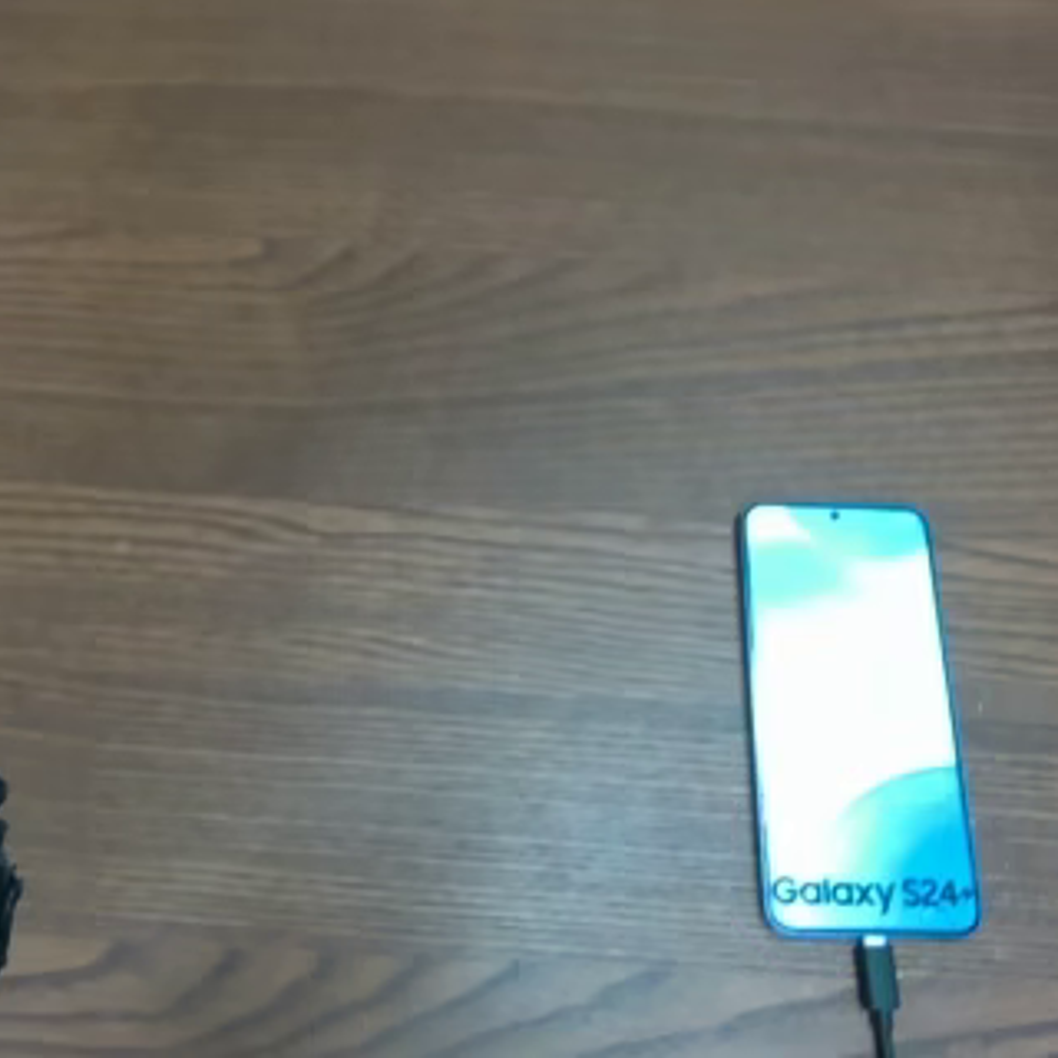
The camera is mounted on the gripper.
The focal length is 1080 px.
* **the phone depth value (inches):** 16
* **the phone size along longest axis (inches):** 6
* **the phone measured width (inches):** 3
* **the charger camera range (inches):** 14
